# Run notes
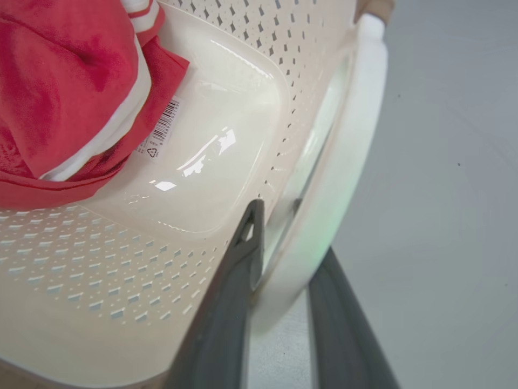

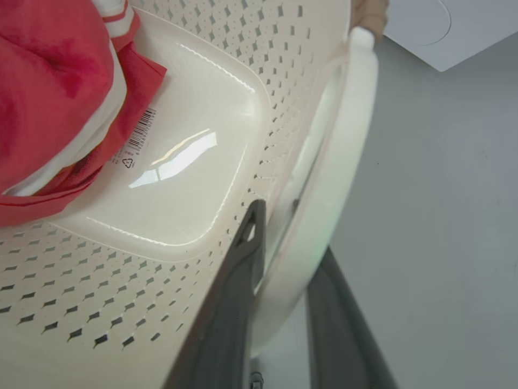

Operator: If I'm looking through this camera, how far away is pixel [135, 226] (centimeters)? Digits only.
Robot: 25.6
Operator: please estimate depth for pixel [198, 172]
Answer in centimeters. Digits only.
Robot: 26.9
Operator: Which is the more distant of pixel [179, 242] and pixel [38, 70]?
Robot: pixel [179, 242]
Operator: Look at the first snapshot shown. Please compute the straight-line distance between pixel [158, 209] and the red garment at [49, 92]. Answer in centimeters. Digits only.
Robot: 12.0
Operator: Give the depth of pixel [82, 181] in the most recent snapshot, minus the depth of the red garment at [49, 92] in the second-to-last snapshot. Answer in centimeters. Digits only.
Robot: 4.7
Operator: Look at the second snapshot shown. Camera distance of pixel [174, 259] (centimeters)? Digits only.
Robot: 25.1
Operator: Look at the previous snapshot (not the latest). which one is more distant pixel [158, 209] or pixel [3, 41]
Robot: pixel [158, 209]
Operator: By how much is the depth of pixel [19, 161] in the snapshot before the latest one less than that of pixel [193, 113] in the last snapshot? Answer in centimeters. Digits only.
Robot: 7.7
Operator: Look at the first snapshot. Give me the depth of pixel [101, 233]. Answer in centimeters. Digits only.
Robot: 23.1
